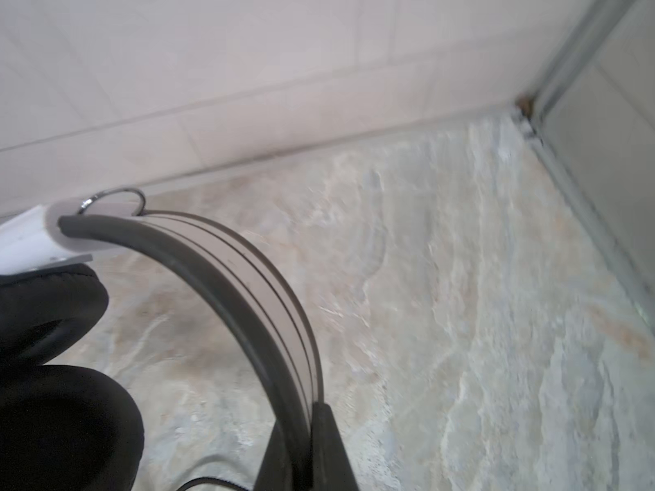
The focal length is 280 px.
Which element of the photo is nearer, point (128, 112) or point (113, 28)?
point (113, 28)

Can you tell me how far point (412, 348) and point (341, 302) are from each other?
0.258 ft

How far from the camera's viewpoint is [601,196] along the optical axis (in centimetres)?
36.4

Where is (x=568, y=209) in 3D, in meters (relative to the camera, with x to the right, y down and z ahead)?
(0.259, -0.035, 0.327)

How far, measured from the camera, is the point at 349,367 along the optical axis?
10.10 inches

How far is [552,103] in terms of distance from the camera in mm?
398

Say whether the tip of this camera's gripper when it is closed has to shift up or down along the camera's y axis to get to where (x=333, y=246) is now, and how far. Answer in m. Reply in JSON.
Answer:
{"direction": "up", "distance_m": 0.054}

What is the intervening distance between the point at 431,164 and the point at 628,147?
0.196m

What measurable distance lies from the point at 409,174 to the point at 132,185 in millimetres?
379

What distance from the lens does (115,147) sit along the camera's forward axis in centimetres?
32.8

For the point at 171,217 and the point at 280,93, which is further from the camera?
the point at 280,93

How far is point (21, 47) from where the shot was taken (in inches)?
9.20

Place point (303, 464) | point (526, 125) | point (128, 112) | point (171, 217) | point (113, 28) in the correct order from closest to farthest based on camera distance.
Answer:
point (303, 464) → point (171, 217) → point (113, 28) → point (128, 112) → point (526, 125)

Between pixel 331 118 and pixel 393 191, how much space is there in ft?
0.404

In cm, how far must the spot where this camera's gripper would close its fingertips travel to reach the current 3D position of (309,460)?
2.5

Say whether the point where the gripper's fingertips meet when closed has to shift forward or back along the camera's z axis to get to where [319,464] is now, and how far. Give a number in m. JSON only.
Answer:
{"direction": "back", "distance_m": 0.025}

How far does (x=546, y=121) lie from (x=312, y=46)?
0.334 metres

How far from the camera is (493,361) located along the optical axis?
0.848 ft

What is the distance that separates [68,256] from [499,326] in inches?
12.47

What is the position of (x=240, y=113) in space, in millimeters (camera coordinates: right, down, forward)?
(-108, -148, 336)

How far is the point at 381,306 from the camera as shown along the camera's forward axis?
28.2 centimetres

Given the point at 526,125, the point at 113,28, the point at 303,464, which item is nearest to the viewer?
the point at 303,464

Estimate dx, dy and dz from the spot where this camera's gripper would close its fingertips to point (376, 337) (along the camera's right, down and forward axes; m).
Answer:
(0.055, 0.029, 0.178)

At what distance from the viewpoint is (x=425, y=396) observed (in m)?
0.246

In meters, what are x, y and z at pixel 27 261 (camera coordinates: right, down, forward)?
(-0.091, 0.004, 0.076)

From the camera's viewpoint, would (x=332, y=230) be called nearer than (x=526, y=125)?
Yes

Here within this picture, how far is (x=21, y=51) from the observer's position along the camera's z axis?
0.235 meters
